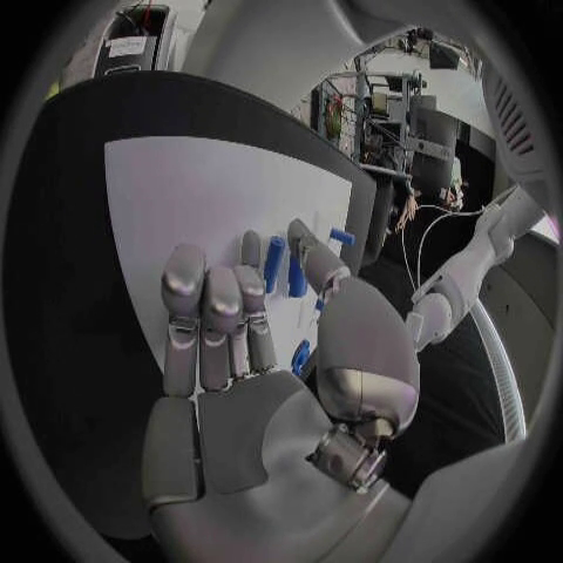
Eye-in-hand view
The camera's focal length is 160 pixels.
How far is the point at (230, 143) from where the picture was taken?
0.097 m
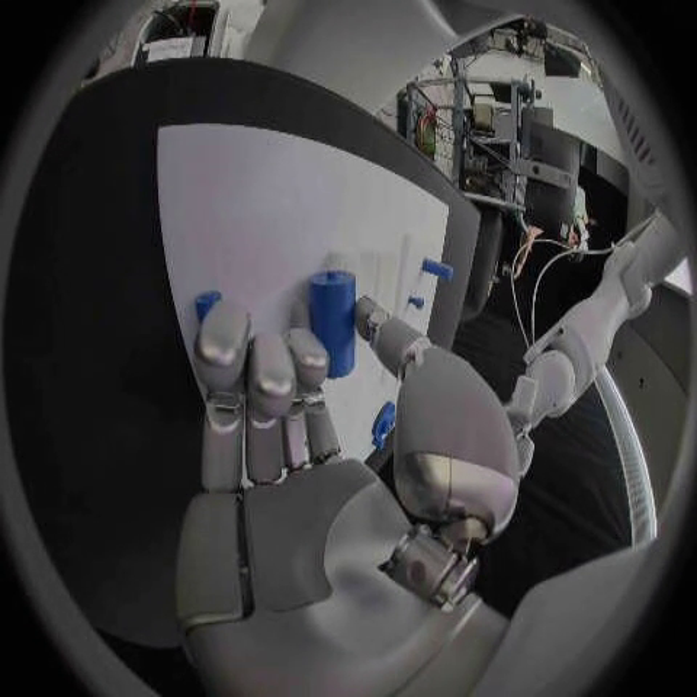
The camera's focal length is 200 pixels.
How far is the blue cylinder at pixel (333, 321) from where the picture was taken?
0.138 m
